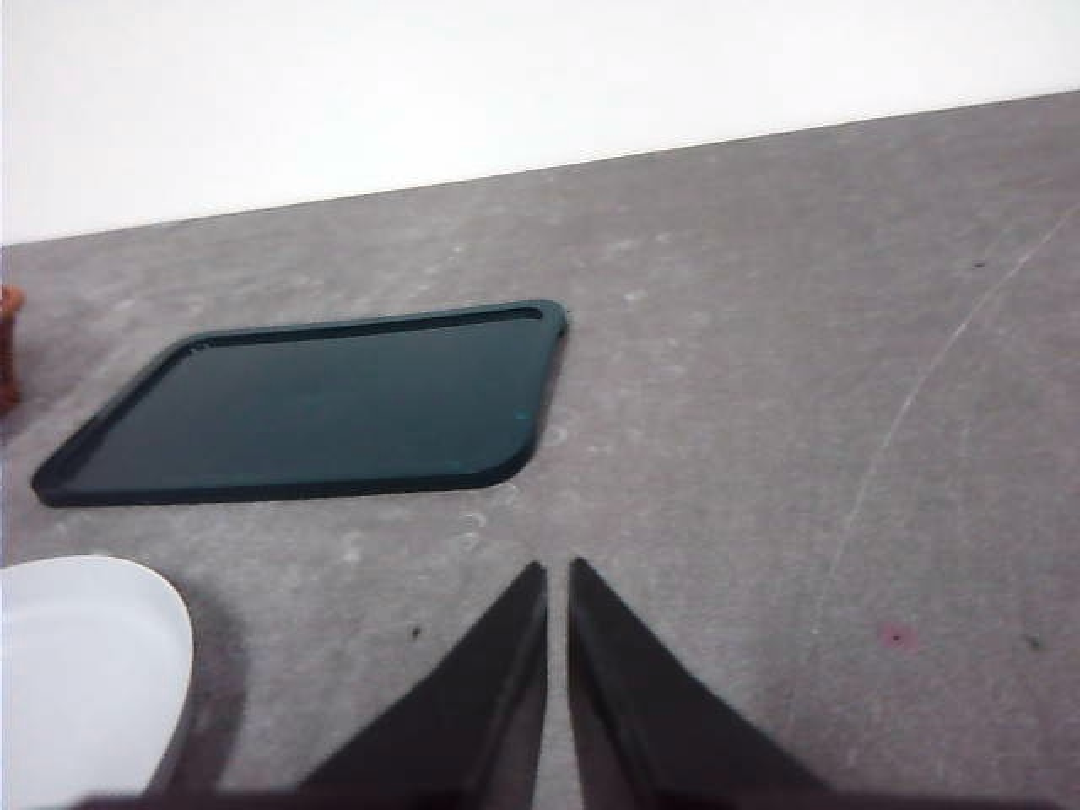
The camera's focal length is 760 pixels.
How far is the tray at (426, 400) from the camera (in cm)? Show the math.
Physical size ≈ 26.6 cm
Edge pixels: (73, 436), (544, 389)
Size in pixels = √((544 - 73)² + (436 - 389)²) = 473 px
Depth = focal length · physical size / size in pixels = 760 · 26.6 / 473 = 42.7 cm
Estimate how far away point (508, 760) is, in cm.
8.4
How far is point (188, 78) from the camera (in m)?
0.701
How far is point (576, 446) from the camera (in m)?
0.347
